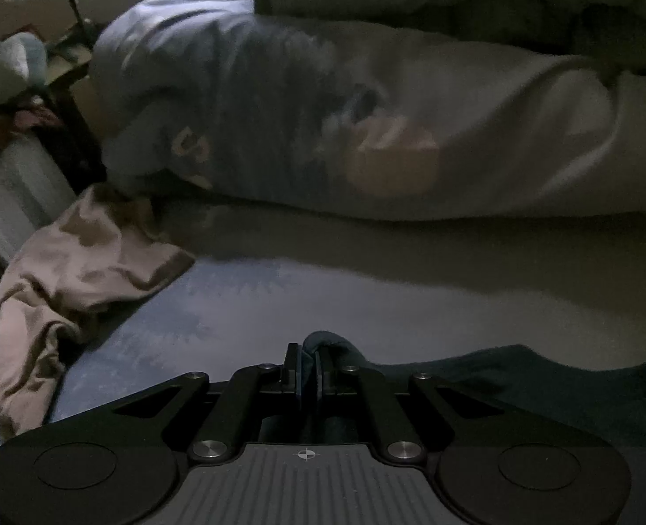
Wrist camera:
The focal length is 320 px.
The surface at (280, 14) sits 11.2 in from the camera.
Of the surface at (567, 134) and the surface at (76, 393), the camera is farther from the surface at (76, 393).
Of the surface at (578, 301) and the surface at (144, 64), the camera is farther from the surface at (144, 64).
The camera's distance to the surface at (167, 234) comes out to 14.7 in.
The depth of the surface at (561, 139) is 8.3 in.
As the crow flies, the surface at (144, 64) to the surface at (76, 393) is 15.3 in.
The direct distance between the surface at (167, 234) and the surface at (578, 301) works out to 17.0 in.
